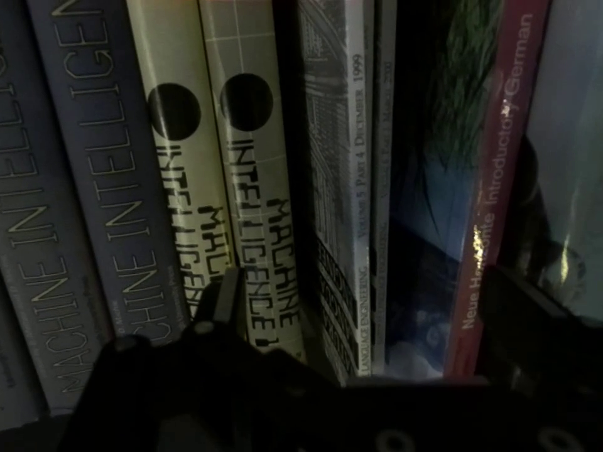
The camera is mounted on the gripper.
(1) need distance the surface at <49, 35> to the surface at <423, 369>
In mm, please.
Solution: ~215 millimetres
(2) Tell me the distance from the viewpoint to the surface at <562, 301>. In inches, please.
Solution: ~6.8 inches
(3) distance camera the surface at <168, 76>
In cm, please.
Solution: ~17.2 centimetres
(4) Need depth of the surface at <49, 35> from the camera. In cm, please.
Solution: ~15.6 centimetres
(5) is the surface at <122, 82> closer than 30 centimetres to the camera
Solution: yes
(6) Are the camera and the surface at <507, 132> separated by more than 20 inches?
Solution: no
